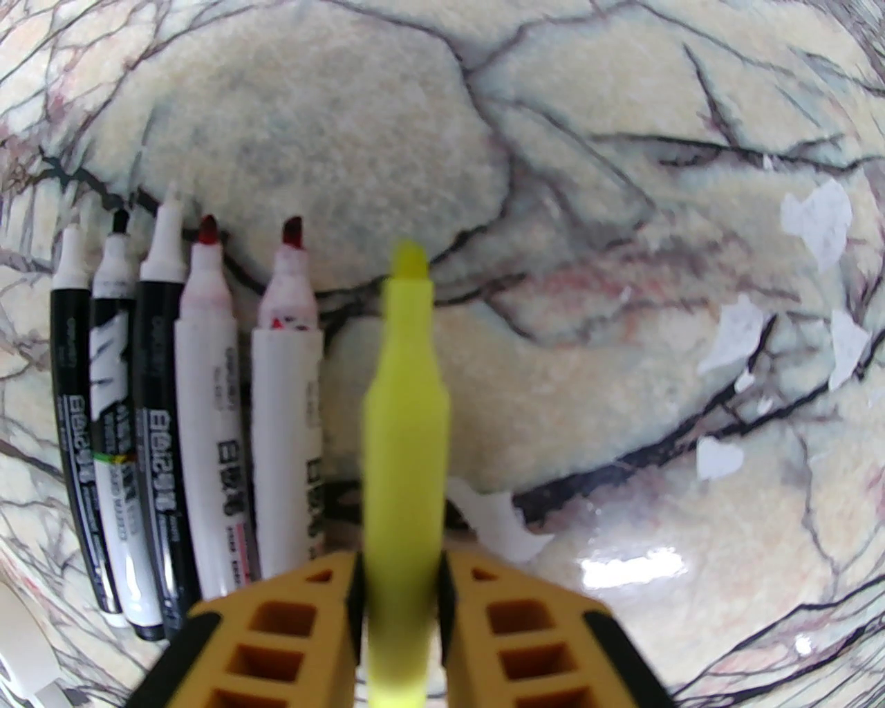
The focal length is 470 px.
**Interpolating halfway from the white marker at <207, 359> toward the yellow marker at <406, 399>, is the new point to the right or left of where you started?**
right

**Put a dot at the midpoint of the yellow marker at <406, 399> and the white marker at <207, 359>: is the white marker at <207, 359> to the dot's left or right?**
left

